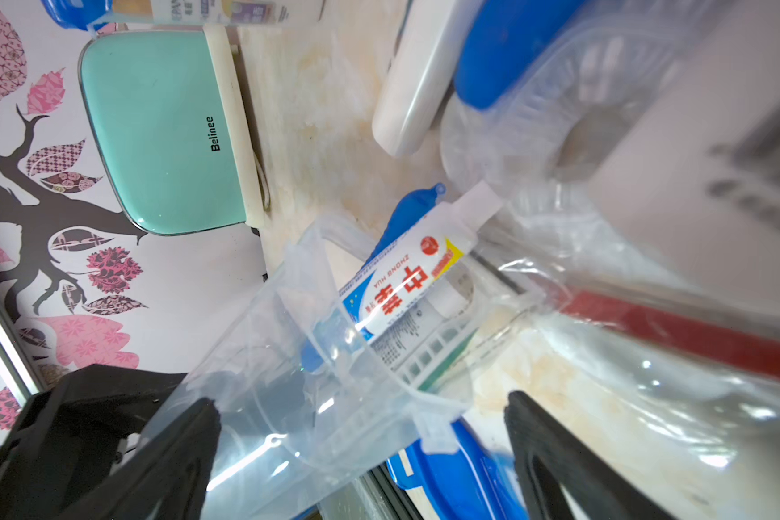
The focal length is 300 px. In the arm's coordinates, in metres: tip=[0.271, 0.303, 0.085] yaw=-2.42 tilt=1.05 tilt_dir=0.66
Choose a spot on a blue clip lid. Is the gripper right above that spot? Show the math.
Blue clip lid: at (77, 5)
Going straight down, the gripper lands at: (518, 331)
Gap right in the picture ≈ -0.159 m
Gap up in the picture ≈ 0.123 m
Picture right, in the arm's axes = (cos(yaw), sin(yaw)) = (cos(-2.42), sin(-2.42)) = (-0.751, -0.661)
Picture up, in the arm's axes = (-sin(yaw), cos(yaw)) = (0.661, -0.751)
Move = gap right × picture right + gap up × picture up = -0.159 × (-0.751, -0.661) + 0.123 × (0.661, -0.751) = (0.201, 0.013) m
Goal = tip + move = (0.271, 0.303) + (0.201, 0.013) = (0.472, 0.316) m
Distance to move = √(0.201² + 0.013²) = 0.201 m
Lined up (within 0.02 m)? 0.201 ≥ 0.02, so no
